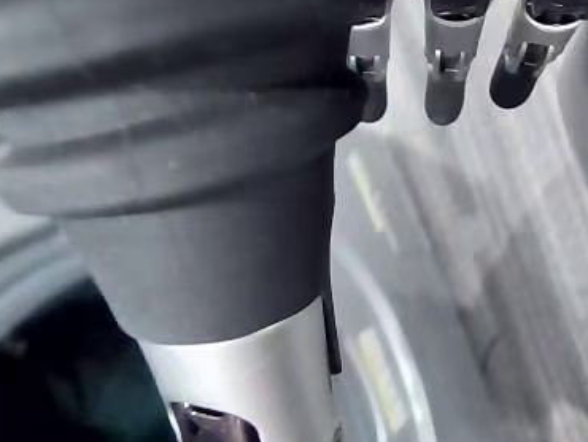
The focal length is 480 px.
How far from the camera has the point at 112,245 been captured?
62mm

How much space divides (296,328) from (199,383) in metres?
0.015

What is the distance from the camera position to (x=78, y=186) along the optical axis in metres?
0.058

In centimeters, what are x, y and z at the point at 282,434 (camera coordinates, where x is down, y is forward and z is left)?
(3.2, 7.4, 0.2)

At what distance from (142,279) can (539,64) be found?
0.130 metres

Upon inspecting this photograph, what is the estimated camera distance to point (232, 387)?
0.225ft

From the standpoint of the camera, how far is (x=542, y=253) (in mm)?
547

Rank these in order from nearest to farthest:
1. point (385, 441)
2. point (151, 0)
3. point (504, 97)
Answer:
1. point (151, 0)
2. point (504, 97)
3. point (385, 441)

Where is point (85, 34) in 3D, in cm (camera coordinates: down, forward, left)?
(-1.7, 4.8, 1.9)

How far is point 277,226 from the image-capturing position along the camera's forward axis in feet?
0.204

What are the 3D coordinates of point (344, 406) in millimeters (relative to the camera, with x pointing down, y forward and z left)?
(153, 396, -42)

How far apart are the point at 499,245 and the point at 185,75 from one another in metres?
0.587

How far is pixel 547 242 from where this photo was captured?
0.543m

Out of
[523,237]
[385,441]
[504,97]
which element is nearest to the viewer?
[504,97]

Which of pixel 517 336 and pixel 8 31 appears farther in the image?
pixel 517 336

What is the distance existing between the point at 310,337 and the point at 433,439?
0.414m

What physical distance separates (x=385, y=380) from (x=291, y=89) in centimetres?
39.8

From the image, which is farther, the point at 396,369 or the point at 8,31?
the point at 396,369

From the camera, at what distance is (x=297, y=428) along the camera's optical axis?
7.5cm

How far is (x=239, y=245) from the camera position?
2.41 inches

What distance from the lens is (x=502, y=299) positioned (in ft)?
1.890
